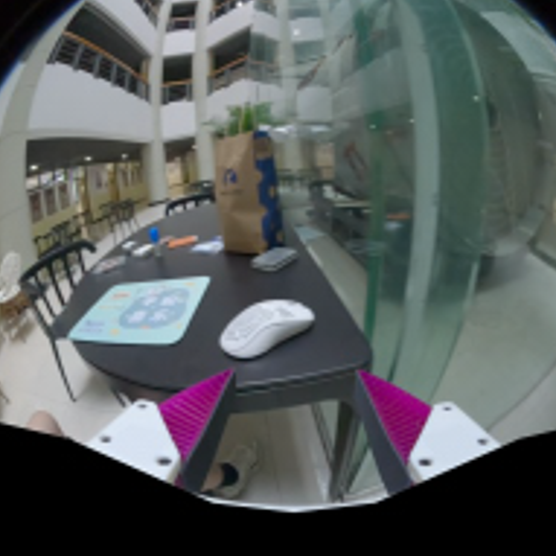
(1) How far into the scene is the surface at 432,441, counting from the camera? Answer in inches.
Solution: ~2.7 inches
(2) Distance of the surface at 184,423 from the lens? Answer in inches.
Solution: ~3.7 inches
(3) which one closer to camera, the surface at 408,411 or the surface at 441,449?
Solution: the surface at 441,449
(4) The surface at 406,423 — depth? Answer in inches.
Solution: ~3.5 inches
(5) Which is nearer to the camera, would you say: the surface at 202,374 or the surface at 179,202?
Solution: the surface at 202,374
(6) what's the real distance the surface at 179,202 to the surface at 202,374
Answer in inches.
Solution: ~68.9 inches
